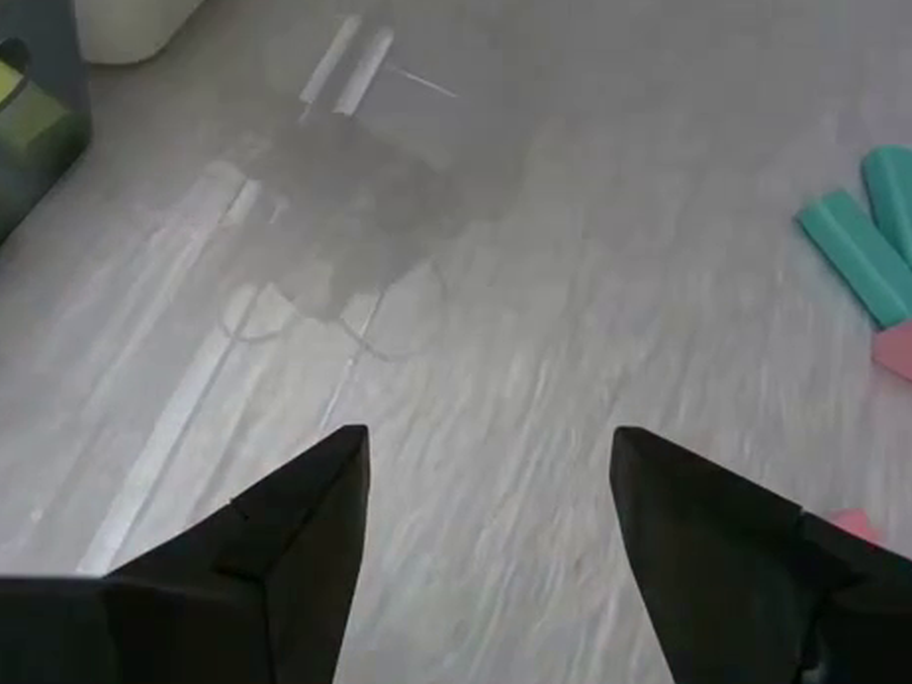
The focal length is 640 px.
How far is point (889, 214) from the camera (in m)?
0.31
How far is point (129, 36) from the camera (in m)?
0.24
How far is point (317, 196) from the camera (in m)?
0.26
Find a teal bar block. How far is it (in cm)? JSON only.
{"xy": [839, 230], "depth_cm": 29.5}
